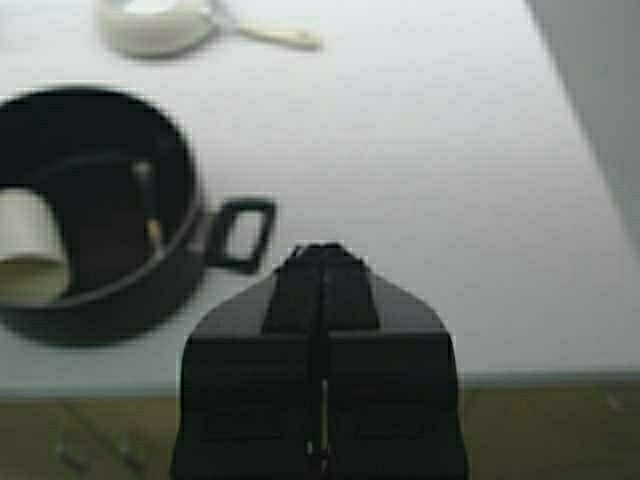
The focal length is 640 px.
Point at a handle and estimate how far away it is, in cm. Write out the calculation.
Position in the image: (298, 39)
Opposite edges: (236, 28), (321, 42)
Span in pixels = sqrt((321 - 236)^2 + (42 - 28)^2) = 86 px
Physical span: about 10.2 cm
Distance from the camera = focal length * physical span / span in pixels = 640 * 10.2 / 86 = 75.9 cm
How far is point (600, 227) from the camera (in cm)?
64.9
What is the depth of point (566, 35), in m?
0.794
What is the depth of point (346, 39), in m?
0.764
